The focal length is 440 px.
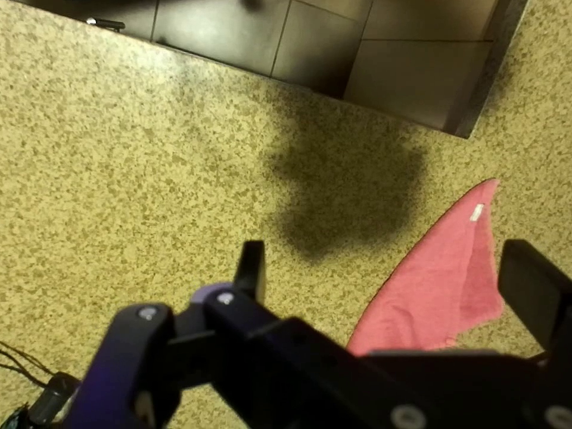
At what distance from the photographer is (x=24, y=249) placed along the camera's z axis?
1.749 ft

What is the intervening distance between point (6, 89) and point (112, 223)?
0.176m

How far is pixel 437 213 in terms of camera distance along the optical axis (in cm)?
59.1

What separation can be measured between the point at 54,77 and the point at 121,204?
15.2 cm

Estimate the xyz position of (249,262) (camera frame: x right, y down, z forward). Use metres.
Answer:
(-0.011, 0.015, 0.137)

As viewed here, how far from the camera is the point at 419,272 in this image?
61.0 cm

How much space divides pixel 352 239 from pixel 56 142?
1.226ft

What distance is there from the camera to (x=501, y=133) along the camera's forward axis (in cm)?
56.0

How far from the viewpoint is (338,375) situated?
8.1 cm

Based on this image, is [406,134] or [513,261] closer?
[513,261]

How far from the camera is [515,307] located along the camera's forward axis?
14.8 centimetres

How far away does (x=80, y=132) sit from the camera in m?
0.494

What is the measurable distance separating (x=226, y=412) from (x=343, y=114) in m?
0.471

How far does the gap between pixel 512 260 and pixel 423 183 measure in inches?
17.28

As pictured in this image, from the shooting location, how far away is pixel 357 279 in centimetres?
61.2

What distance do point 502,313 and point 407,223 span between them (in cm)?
24.0

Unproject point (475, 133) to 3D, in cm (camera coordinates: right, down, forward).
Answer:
(24.5, -10.4, 55.5)

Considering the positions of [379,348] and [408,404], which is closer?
[408,404]

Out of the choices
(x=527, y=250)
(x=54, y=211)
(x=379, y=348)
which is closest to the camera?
(x=527, y=250)

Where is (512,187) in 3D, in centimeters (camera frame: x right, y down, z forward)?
(31.3, -3.7, 59.2)

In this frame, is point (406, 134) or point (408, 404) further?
point (406, 134)

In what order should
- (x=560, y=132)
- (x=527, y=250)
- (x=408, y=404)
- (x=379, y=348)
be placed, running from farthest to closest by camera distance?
1. (x=379, y=348)
2. (x=560, y=132)
3. (x=527, y=250)
4. (x=408, y=404)

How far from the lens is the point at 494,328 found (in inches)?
26.88
